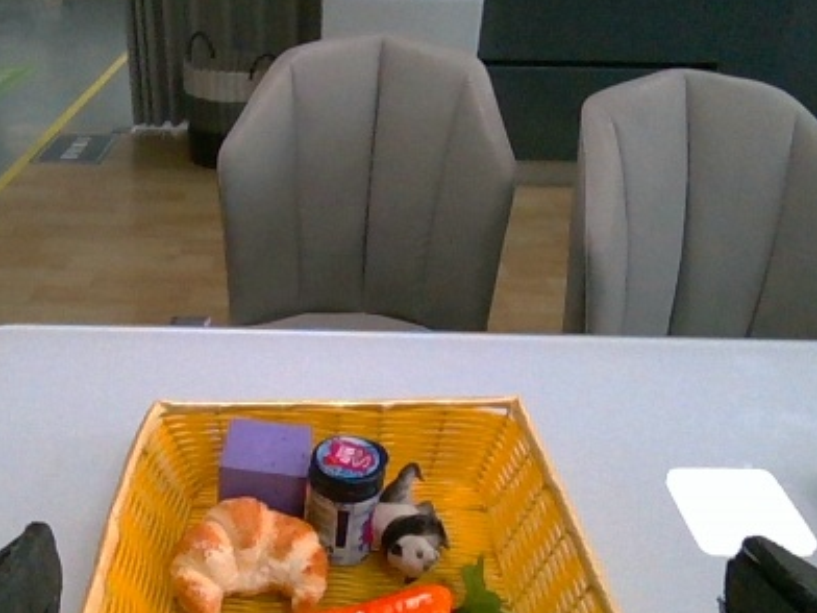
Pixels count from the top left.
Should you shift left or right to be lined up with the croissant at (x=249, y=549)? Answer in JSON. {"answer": "left"}
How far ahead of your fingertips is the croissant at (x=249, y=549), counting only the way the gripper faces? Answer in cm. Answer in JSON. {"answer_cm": 31.2}
